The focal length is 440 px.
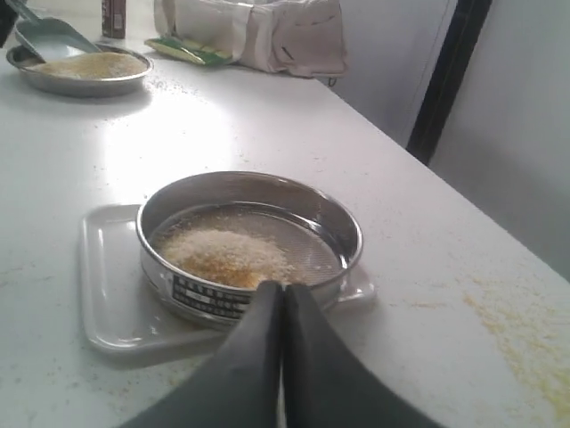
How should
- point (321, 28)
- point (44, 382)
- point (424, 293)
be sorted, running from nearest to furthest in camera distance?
point (44, 382)
point (424, 293)
point (321, 28)

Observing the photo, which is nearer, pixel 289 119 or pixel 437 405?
pixel 437 405

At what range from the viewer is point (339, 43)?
116.9 centimetres

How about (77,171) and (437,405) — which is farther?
(77,171)

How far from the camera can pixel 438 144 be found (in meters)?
1.303

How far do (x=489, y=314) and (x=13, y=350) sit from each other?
0.424 metres

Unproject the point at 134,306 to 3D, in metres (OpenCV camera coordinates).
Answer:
(-0.130, 0.097, 0.384)

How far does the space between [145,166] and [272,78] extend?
0.549m

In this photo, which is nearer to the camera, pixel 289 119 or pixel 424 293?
pixel 424 293

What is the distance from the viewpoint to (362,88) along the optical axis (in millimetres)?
1427

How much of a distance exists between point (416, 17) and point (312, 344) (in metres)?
1.275

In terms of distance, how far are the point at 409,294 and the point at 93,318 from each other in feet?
0.980

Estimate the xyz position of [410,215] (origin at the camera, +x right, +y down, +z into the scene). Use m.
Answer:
(0.169, 0.028, 0.591)

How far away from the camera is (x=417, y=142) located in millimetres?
1281

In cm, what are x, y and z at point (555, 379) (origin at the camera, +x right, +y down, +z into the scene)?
(23.6, 16.1, 38.6)

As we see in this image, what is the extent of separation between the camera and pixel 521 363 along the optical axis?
1.298 ft

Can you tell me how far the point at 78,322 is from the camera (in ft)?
1.193

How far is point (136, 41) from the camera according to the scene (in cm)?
117.9

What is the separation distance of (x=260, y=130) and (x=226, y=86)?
0.809 ft

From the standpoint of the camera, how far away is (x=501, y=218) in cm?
111.3

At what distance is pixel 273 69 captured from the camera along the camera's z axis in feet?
3.576

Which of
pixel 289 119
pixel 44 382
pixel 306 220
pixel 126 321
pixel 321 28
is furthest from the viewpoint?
pixel 321 28

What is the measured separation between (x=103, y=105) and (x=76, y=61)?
5.88 inches
